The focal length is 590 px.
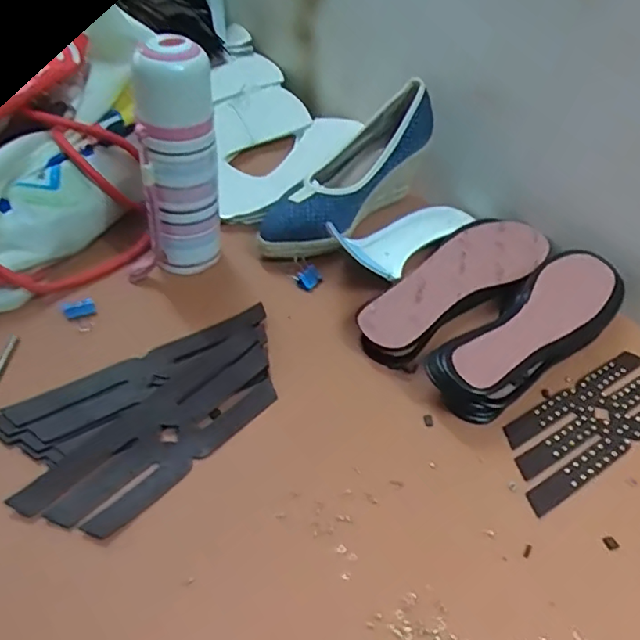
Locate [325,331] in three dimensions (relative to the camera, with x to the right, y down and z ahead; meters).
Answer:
(0.005, 0.010, 0.508)

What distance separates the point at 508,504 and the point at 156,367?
28.9 cm

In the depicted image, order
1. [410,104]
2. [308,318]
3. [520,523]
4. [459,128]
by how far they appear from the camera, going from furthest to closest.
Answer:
[459,128] > [410,104] > [308,318] > [520,523]

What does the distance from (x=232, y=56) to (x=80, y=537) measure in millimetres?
567

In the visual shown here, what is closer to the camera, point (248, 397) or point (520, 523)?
point (520, 523)

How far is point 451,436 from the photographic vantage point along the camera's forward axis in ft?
1.523

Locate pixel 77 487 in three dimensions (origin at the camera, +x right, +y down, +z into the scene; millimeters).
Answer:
(-168, 116, 405)

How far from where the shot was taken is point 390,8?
642mm

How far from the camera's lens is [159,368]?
1.549ft

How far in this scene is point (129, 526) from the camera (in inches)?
15.35

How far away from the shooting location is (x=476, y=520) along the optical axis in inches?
16.28

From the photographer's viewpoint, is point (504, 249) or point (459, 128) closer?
point (504, 249)

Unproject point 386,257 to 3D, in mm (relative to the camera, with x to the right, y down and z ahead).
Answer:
(68, -64, 592)

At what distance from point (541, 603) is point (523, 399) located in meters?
0.159

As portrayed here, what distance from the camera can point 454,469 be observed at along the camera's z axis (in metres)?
0.444

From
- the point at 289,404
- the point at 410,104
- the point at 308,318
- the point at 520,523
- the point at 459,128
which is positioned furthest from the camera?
the point at 459,128

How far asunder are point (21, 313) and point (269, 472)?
0.893 feet

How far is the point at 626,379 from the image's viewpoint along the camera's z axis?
1.674ft

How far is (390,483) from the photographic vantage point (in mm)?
429

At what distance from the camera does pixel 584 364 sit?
20.35 inches

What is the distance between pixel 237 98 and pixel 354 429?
427mm

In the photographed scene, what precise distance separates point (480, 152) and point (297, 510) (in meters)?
0.438

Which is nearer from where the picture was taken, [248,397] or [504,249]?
[248,397]
